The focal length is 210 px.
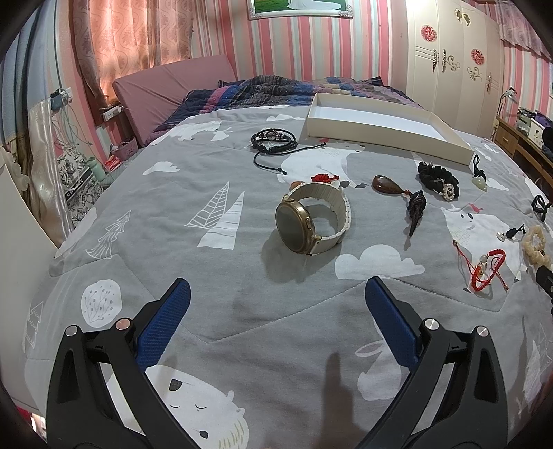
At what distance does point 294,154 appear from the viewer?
11.64 inches

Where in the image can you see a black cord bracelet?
(273, 140)

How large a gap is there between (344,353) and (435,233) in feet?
0.499

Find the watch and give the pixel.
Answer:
[313,219]

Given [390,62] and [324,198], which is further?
[390,62]

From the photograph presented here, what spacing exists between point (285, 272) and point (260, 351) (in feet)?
0.212

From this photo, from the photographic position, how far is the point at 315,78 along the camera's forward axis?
7.845 feet

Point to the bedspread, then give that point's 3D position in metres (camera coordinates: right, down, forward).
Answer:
[214,187], at (-0.075, -0.041, 0.251)

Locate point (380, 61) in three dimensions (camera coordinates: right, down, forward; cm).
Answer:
(138.6, -210.5, 199.3)

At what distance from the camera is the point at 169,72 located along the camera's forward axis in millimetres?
1356

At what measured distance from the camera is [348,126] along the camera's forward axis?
12.11 inches

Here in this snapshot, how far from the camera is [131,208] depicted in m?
0.235

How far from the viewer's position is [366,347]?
0.374 ft

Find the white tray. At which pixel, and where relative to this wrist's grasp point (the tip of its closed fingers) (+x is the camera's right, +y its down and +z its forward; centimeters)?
[384,130], offset (17.4, -18.1, 16.1)

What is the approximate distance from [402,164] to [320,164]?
0.427 feet

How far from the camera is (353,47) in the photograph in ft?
6.416

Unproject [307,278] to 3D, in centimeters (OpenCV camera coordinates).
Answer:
(2.4, 4.4, 15.7)

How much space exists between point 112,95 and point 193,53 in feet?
4.203

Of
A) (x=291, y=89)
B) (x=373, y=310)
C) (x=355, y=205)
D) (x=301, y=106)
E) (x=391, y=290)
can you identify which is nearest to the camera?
(x=373, y=310)

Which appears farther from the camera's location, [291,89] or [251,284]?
[291,89]

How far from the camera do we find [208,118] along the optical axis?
1.571 feet
